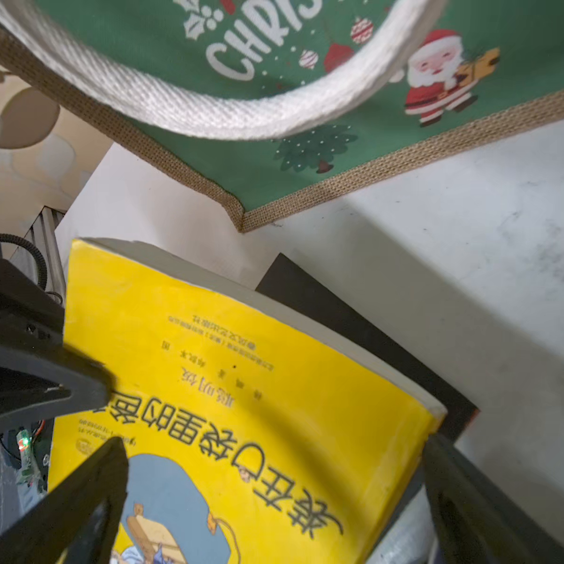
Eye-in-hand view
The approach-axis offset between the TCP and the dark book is 13cm.
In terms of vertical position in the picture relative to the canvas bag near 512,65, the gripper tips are further down.
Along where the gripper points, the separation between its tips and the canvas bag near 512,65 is 13cm.
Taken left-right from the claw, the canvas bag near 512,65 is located 12cm right.
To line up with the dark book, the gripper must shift right.
